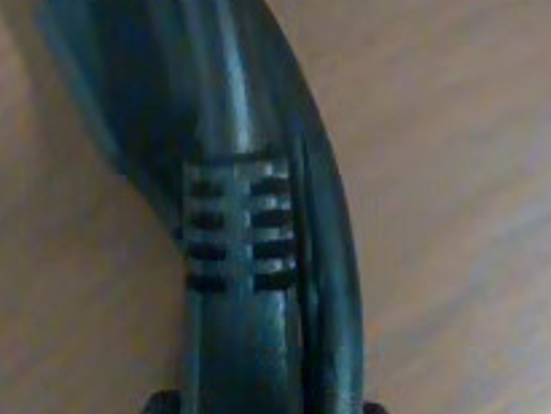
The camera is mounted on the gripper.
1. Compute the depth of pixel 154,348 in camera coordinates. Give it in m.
Approximately 0.104 m.
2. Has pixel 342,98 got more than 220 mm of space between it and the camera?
No.
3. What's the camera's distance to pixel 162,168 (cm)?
Close to 9.1 cm.
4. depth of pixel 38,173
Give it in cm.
Roughly 10.0 cm from the viewpoint.
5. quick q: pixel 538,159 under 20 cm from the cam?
Yes.
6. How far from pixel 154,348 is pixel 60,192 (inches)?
Close to 0.8 in.
